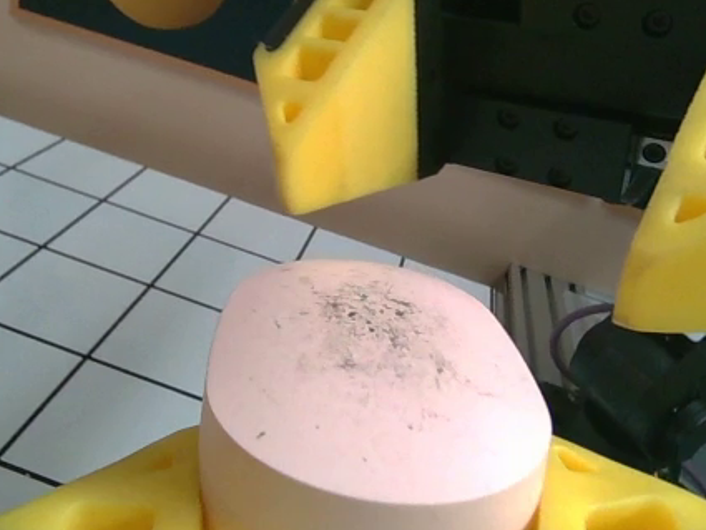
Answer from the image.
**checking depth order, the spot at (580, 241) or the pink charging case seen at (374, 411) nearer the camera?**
pink charging case seen at (374, 411)

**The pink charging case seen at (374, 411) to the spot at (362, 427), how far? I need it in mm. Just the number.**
3

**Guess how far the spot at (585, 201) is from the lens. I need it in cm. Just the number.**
72.0

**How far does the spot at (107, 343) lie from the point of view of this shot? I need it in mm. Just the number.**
483

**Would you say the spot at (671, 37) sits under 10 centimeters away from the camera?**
No

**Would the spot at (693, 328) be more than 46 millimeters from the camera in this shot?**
Yes

